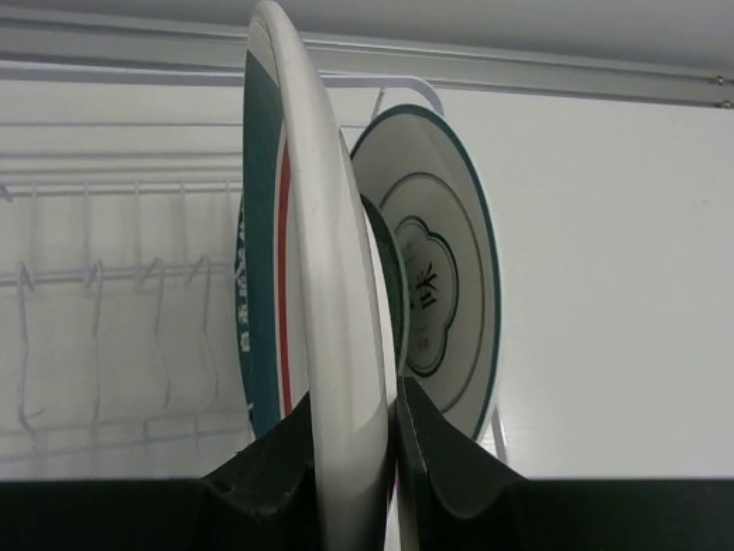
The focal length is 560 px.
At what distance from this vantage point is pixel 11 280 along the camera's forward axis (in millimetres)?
368

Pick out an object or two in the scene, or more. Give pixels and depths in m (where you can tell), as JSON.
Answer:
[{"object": "white plate", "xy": [315, 245], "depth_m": 0.097}, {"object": "wire dish rack", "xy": [55, 301]}]

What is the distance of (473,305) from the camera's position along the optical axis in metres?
0.26

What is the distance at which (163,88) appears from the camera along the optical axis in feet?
1.44

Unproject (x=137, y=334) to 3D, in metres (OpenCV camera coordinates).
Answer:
(-0.155, 0.040, 0.374)

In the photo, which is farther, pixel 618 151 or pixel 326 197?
pixel 618 151

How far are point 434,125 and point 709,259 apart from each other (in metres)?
0.39

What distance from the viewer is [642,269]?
1.587 ft

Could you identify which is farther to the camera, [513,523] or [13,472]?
[13,472]

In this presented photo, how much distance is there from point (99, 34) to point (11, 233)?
0.589ft

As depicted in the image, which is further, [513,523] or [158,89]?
[158,89]

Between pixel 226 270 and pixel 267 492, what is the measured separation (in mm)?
342

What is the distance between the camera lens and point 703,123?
560 millimetres

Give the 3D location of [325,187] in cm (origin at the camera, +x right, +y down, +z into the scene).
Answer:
(-0.8, -1.6, 10.2)

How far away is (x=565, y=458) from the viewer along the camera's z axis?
0.41 metres

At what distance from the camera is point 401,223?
31.7 centimetres

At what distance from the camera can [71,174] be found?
0.40m
